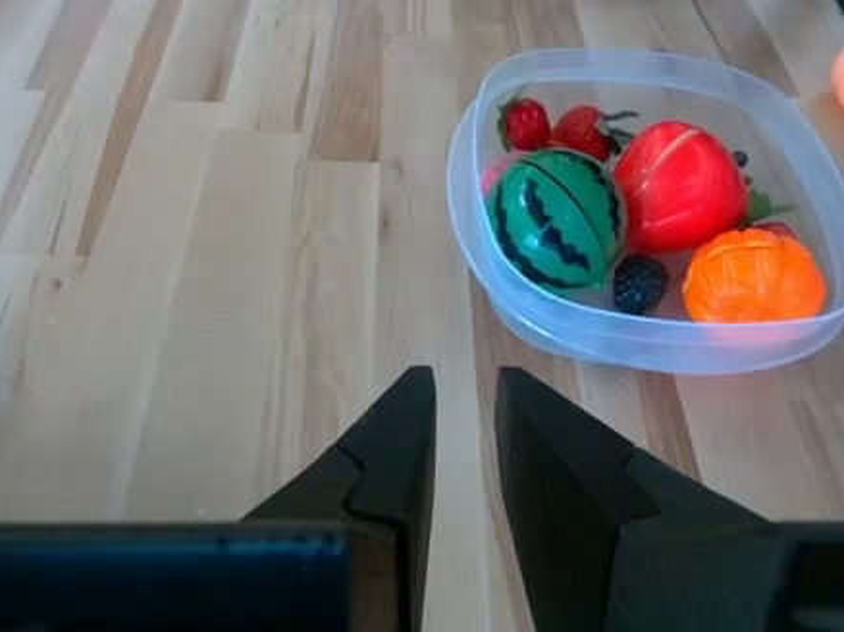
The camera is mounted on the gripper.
For this image, determine the depth of the striped green melon. Use m.
Answer: 0.232 m
For my lab report, what is the width of the striped green melon, in m?
Answer: 0.048 m
